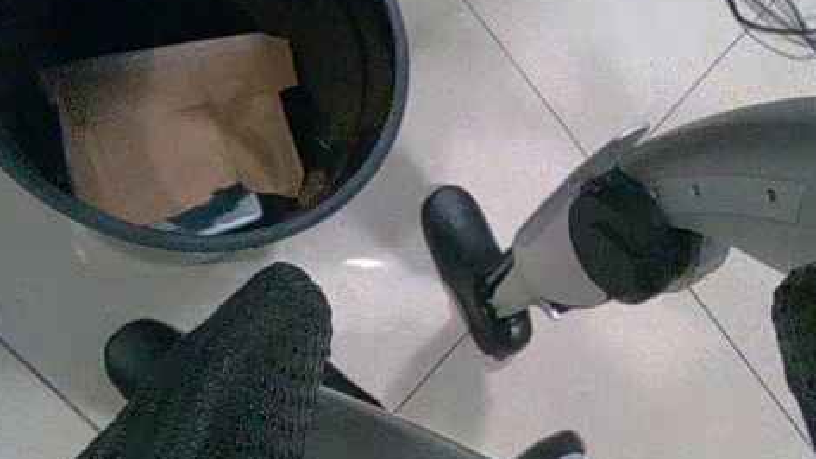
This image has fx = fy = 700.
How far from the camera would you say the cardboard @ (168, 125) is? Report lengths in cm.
~57 centimetres
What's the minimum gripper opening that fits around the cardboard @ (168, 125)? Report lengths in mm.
~173 millimetres
